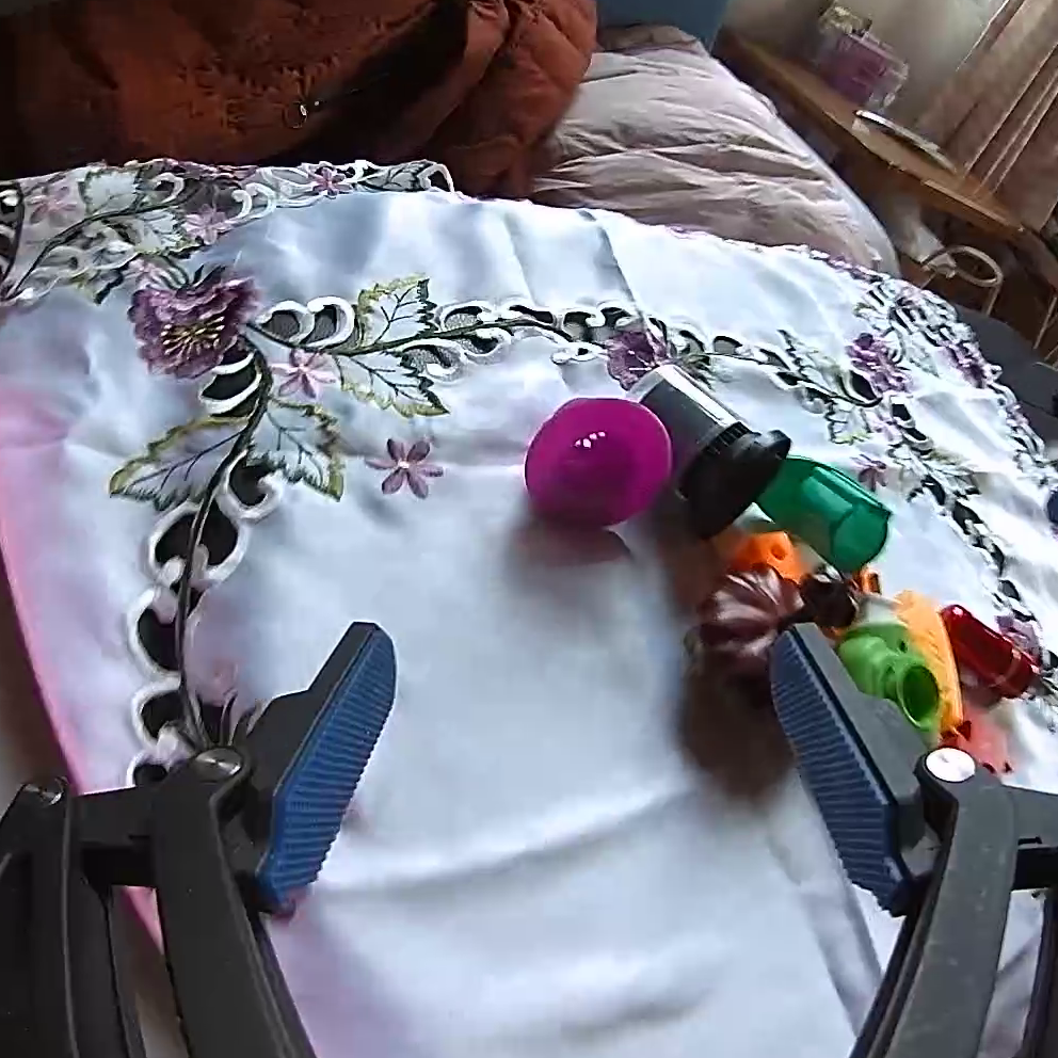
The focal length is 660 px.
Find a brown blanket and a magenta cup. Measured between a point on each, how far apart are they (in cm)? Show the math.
Brown blanket: at (457, 67), depth ≈ 49.2 cm
Magenta cup: at (598, 462), depth ≈ 24.7 cm
Gap across the image ≈ 35.7 cm
Depth gap = 49.2 − 24.7 = 24.5 cm
Total distance = √(gap across the image² + depth gap²) = √(35.7² + 24.5²) = 43.3 cm
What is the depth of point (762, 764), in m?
0.223
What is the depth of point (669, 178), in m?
0.554
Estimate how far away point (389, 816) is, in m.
0.166
